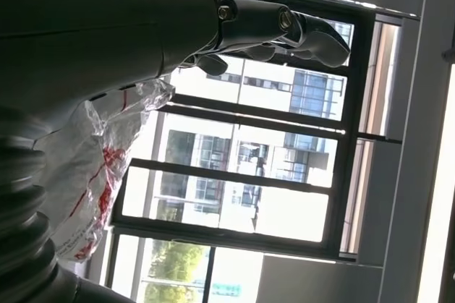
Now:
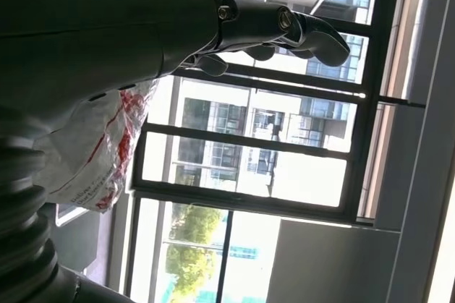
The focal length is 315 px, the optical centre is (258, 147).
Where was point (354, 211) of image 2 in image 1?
[336, 246]
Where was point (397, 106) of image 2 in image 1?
[376, 142]
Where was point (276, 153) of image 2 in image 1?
[260, 187]
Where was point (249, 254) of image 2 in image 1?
[232, 292]
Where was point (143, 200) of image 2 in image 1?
[122, 237]
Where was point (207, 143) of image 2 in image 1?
[191, 176]
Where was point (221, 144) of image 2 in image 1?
[205, 178]
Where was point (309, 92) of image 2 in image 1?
[292, 128]
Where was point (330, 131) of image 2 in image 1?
[314, 163]
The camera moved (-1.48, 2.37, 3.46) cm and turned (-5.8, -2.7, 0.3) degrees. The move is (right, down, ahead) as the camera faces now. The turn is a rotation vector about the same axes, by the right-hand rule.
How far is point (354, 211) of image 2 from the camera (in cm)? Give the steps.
Same point in image 1: (336, 246)
Lens distortion: small
Without the rotation = (336, 246) rotated by (5.8, 2.7, -0.3) degrees = (350, 213)
Shift in x = 350 − 354 = -4 px, too small to triangulate
Estimated depth ≈ 296.3 cm
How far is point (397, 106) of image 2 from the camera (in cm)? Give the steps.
Same point in image 1: (376, 142)
Lens distortion: small
Without the rotation = (376, 142) rotated by (5.8, 2.7, -0.3) degrees = (394, 109)
Shift in x = 394 − 397 = -3 px, too small to triangulate
Estimated depth ≈ 277.0 cm
